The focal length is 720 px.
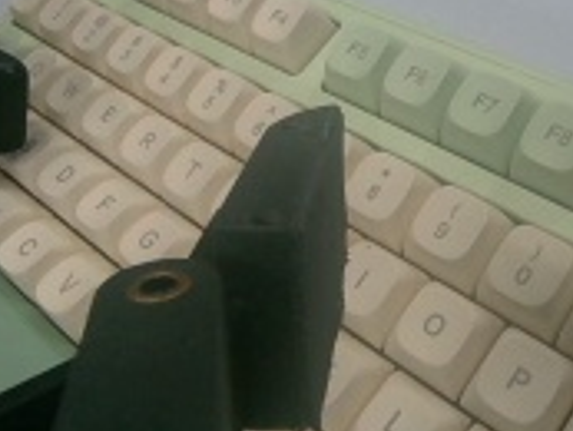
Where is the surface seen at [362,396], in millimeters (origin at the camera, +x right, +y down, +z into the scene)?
(15, 33, 136)

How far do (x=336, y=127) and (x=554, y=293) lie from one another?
0.180 feet

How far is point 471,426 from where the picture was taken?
0.127m

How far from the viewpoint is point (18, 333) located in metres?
0.180

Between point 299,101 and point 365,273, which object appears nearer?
point 365,273

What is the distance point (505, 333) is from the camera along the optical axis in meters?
0.129

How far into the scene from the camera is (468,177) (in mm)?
152

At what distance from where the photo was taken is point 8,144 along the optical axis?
0.675 feet

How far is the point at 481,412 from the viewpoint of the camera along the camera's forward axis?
0.127 m

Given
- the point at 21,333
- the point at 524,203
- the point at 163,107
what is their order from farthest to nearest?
1. the point at 163,107
2. the point at 21,333
3. the point at 524,203

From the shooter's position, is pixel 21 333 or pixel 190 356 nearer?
pixel 190 356

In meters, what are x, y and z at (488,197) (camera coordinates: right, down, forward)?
(0.043, -0.004, 0.148)

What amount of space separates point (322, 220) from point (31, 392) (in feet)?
0.113

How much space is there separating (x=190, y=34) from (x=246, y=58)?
0.078ft

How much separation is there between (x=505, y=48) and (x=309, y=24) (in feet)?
0.206

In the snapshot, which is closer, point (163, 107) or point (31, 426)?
point (31, 426)

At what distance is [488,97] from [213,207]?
2.66 inches

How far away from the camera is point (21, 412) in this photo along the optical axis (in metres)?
0.074

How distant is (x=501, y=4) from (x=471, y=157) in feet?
0.288

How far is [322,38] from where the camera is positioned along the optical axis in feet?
0.621

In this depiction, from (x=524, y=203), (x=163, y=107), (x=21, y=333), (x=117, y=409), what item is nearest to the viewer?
(x=117, y=409)

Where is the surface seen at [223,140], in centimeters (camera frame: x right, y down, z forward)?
(-1.5, -1.9, 18.5)

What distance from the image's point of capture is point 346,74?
17.2 centimetres
